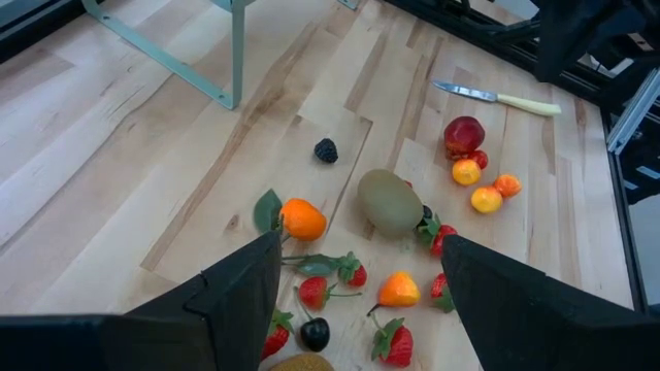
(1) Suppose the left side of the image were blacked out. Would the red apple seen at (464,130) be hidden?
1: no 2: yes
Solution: 1
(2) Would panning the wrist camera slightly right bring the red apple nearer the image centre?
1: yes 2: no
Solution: 1
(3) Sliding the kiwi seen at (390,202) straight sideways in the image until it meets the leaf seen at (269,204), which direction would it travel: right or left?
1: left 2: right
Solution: 1
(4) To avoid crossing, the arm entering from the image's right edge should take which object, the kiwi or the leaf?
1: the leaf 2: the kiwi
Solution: 2
